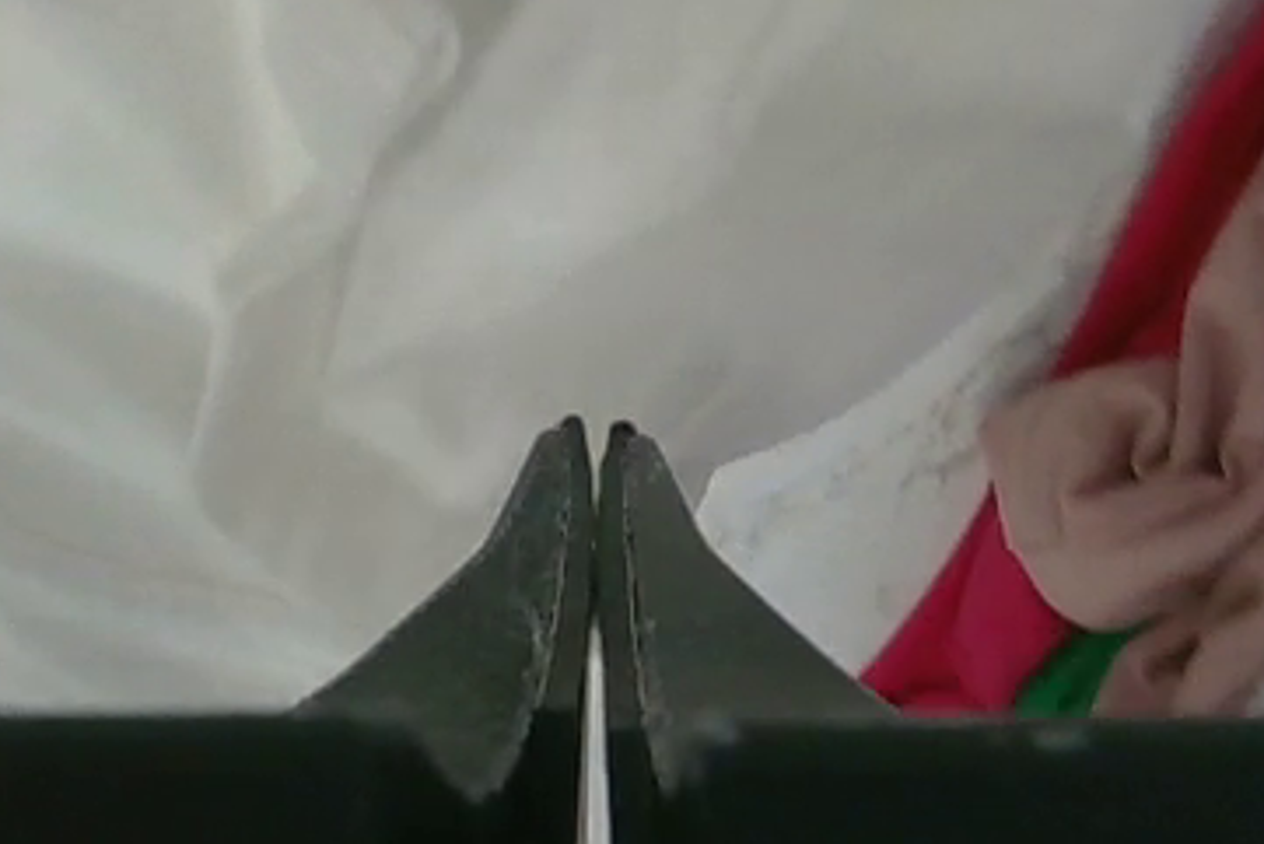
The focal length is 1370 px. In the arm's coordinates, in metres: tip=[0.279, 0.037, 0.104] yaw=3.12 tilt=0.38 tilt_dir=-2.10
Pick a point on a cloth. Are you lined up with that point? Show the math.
Cloth: at (1202, 488)
Spot straight below the gripper: (507, 158)
Offset right in the picture ~ 0.113 m
Offset up in the picture ~ -0.058 m
Picture right, in the arm's axes = (cos(yaw), sin(yaw)) = (cos(3.12), sin(3.12)) = (-1.000, 0.022)
Picture up, in the arm's axes = (-sin(yaw), cos(yaw)) = (-0.022, -1.000)
Move = offset right * picture right + offset up * picture up = 0.113 * (-1.000, 0.022) + (-0.058) * (-0.022, -1.000) = (-0.112, 0.060) m
Target = tip + move = (0.279, 0.037) + (-0.112, 0.060) = (0.167, 0.097) m
Distance to move = sqrt((-0.112)**2 + 0.060**2) = 0.127 m
Lined up (within 0.02 m)? 0.127 >= 0.02, so no
